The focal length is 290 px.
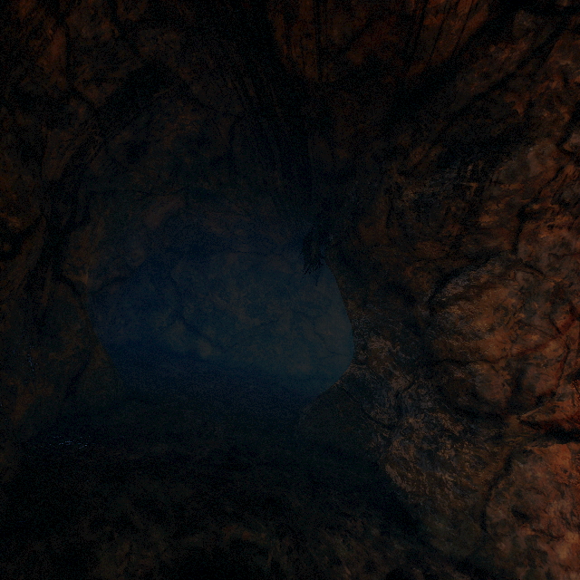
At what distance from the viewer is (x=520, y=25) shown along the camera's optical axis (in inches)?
95.3

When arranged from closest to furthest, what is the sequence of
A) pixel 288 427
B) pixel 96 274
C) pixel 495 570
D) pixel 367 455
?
pixel 495 570, pixel 367 455, pixel 288 427, pixel 96 274

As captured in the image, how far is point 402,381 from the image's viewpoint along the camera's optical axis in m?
4.86

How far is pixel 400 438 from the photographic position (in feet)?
13.4

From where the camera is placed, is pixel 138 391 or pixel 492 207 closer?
pixel 492 207

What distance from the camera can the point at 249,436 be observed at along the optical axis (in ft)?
15.5

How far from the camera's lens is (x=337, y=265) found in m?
6.19

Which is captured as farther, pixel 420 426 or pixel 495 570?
pixel 420 426

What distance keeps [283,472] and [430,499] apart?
1.67 meters

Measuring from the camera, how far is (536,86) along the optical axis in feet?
8.96

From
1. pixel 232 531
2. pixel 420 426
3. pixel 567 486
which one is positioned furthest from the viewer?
pixel 420 426

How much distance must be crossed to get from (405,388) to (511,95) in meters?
3.95

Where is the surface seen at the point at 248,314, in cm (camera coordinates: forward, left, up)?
(1101, 157, -95)

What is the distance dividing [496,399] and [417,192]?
2.65m

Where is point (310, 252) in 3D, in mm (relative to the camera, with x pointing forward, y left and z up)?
(6973, -490, 904)

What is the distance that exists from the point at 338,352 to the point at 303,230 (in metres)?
5.43

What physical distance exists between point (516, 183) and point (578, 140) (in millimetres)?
561

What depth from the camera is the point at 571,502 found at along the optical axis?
288 cm

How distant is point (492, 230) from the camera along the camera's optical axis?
10.9 feet

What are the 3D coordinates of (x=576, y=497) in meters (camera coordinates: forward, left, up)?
(2.90, -2.86, -2.08)

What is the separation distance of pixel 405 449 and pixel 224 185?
585 centimetres

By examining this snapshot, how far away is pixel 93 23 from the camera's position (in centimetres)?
255

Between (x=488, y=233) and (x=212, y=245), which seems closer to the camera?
(x=488, y=233)
